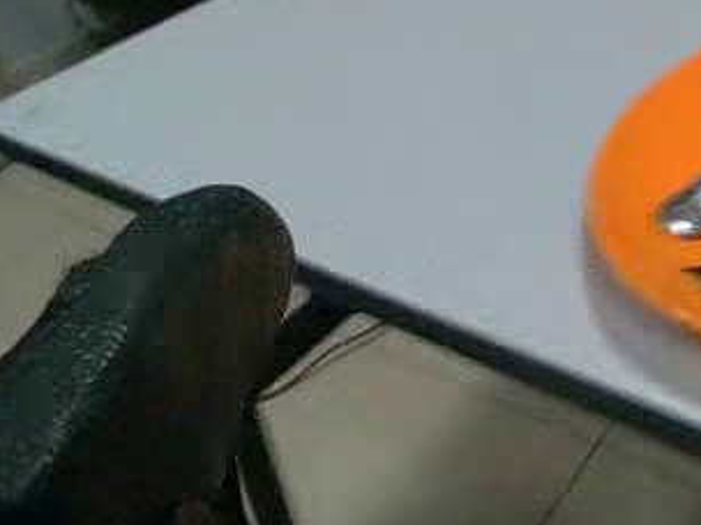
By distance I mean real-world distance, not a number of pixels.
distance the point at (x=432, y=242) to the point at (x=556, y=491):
29.1in.
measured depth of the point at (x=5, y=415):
2.7in.
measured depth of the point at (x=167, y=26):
23.6in.
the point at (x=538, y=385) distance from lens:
12.2in.
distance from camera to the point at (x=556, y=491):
40.7in.
